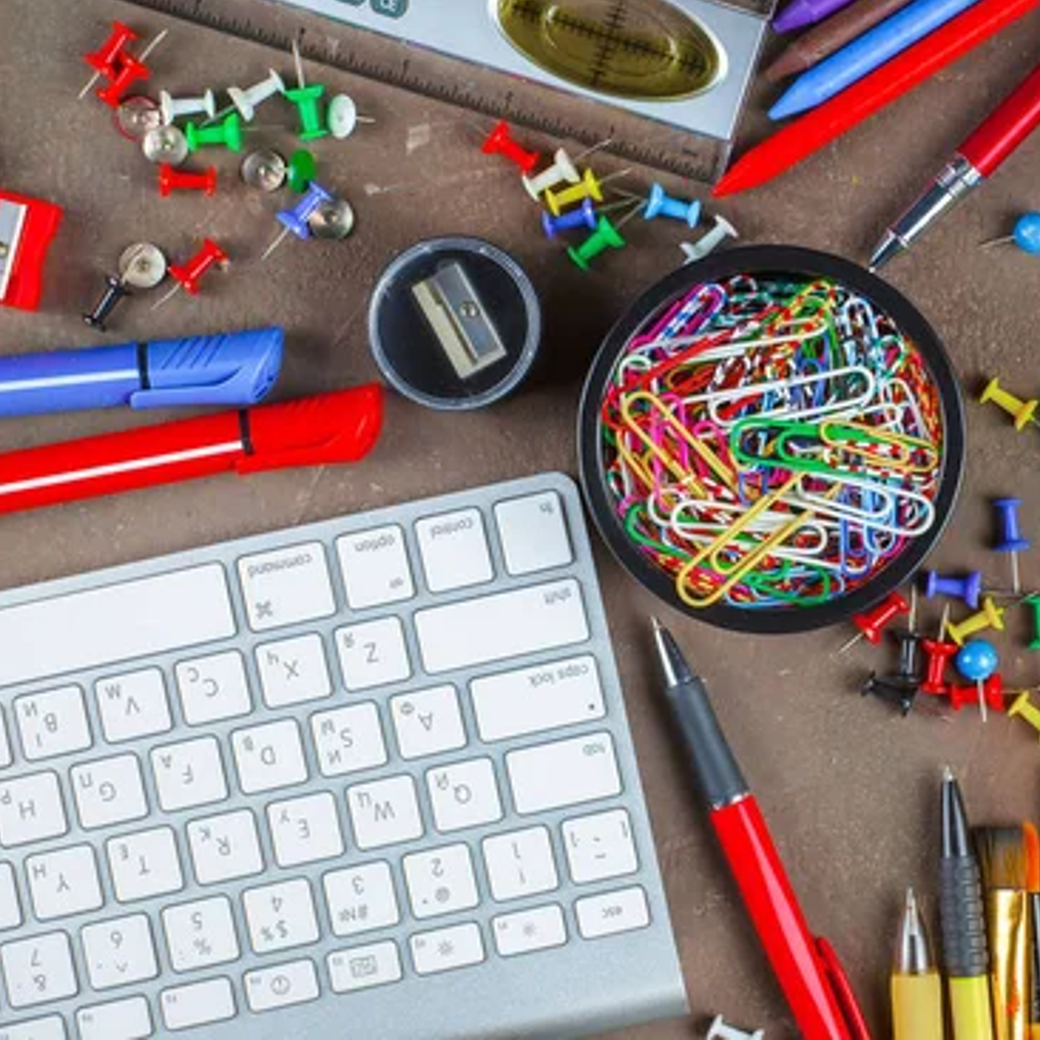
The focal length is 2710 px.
Operator: Say whether the black bowl is located less than 39 centimetres from the camera that shot this. Reply YES or NO.
Robot: NO.
Operator: Does the gap between the lens and point x=618, y=248 exceed 40 centimetres? Reply YES or NO.
Robot: YES.
Operator: How far is the black bowl seen at x=774, y=268 from the keyboard key seen at x=501, y=626?
Robot: Roughly 11.2 centimetres.
Operator: What's the spatial distance between the pen cap seen at x=208, y=370 and the pile of paper clips seen at x=771, y=441?
Robot: Roughly 13.8 centimetres.
Operator: Need depth of the keyboard key seen at x=501, y=626 from the camera.
Robot: Roughly 66.0 centimetres.
Operator: I'd like the distance from the camera to the pile of paper clips.
Robot: Roughly 63.6 centimetres.
Operator: What's the straight distance from point x=618, y=248 over to point x=737, y=197?
Robot: Roughly 3.2 centimetres.
